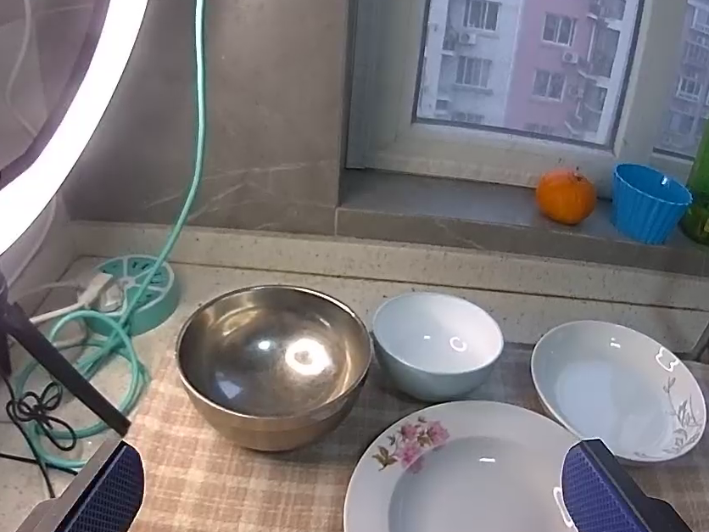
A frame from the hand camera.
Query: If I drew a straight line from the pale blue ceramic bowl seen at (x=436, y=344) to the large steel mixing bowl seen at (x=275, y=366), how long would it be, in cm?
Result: Around 14.4cm.
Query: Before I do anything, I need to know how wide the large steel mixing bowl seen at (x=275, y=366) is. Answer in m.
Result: Roughly 0.142m.
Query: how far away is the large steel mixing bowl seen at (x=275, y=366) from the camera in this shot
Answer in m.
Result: About 0.411m from the camera.
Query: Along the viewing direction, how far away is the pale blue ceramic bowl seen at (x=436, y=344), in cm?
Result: 45.7cm or so.
